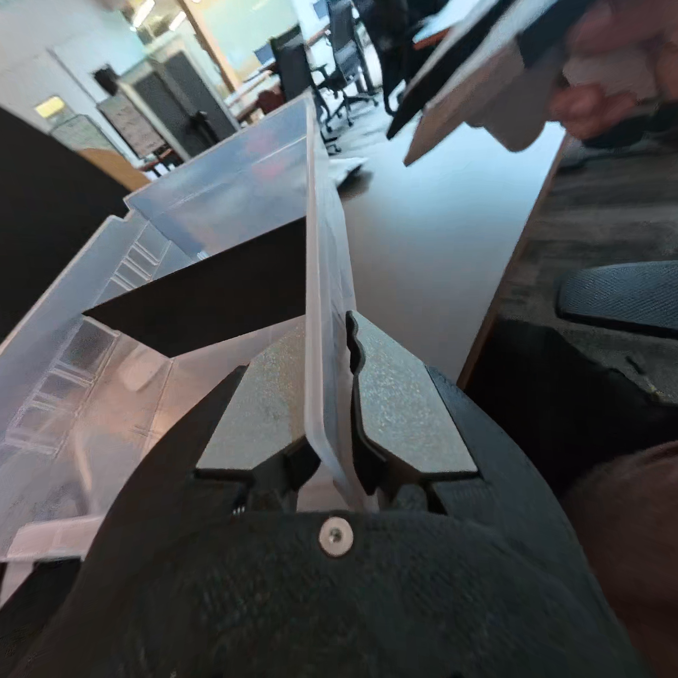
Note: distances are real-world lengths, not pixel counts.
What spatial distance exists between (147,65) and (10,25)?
6.563 meters

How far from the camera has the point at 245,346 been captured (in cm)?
24.6

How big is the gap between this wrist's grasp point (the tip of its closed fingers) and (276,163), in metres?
0.191

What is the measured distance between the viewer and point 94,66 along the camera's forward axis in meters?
4.780

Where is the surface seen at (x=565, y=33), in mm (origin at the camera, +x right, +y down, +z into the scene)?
(96, -130, 120)

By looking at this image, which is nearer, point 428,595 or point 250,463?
point 428,595

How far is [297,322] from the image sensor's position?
239mm

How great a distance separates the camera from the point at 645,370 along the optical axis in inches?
33.33

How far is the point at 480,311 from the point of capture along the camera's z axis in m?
0.285

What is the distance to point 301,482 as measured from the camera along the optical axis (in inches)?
2.98

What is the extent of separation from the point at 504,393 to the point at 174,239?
425mm

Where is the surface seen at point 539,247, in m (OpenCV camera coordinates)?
(0.896, -0.409, 1.274)

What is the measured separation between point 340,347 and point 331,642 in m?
0.088

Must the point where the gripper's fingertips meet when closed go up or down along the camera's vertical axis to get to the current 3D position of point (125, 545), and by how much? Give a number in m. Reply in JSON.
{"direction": "down", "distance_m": 0.053}

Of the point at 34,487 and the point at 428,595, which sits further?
the point at 34,487

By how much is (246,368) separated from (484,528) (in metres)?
0.075

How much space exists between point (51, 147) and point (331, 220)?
51.4cm

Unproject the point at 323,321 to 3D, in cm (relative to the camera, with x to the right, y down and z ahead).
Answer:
(-0.5, -0.6, 9.6)

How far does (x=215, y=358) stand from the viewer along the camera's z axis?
0.254 metres

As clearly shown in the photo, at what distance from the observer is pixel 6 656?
0.211 meters

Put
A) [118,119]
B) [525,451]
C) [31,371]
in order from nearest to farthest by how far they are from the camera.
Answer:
[31,371], [525,451], [118,119]

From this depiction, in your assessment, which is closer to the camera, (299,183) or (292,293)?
(292,293)

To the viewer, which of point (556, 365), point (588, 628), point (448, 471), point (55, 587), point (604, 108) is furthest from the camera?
point (556, 365)

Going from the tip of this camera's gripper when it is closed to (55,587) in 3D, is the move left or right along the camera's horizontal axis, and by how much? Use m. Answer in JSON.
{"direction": "left", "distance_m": 0.227}

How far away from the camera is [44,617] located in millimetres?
218

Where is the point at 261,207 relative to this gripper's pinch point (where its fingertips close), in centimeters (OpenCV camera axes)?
(-8.0, -12.1, 14.3)

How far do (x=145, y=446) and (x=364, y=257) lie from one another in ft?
1.125
